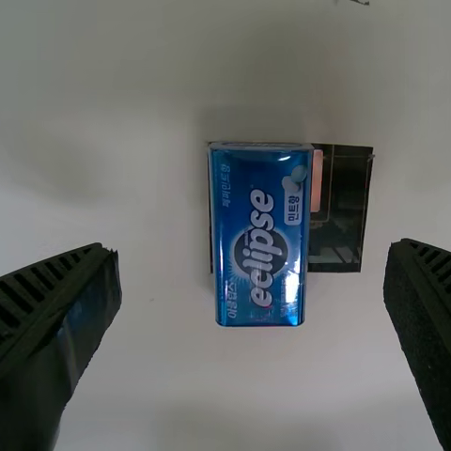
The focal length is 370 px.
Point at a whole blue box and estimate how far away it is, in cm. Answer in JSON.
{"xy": [259, 180], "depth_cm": 13.4}
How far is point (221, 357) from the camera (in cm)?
18.6
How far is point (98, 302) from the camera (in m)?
0.101
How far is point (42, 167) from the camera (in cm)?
15.1
